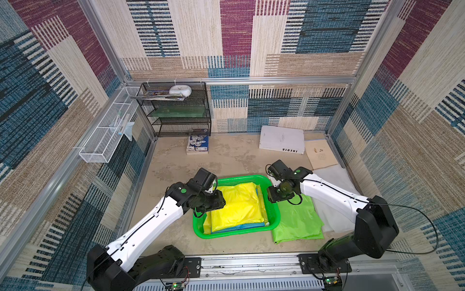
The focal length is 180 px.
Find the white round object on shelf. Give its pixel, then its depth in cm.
(186, 90), 90.2 cm
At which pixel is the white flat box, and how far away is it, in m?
(292, 140), 1.134 m
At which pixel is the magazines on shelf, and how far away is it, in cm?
(162, 94), 94.7 cm
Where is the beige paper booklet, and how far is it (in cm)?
(320, 154), 111.2 cm
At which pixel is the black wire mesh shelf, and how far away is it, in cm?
(180, 107), 108.5 cm
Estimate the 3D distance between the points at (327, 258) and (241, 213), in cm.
36.0
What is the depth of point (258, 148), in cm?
113.7
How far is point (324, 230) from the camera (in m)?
0.829
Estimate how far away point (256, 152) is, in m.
1.138
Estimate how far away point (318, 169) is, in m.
1.030
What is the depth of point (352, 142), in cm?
103.5
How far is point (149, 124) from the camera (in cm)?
100.7
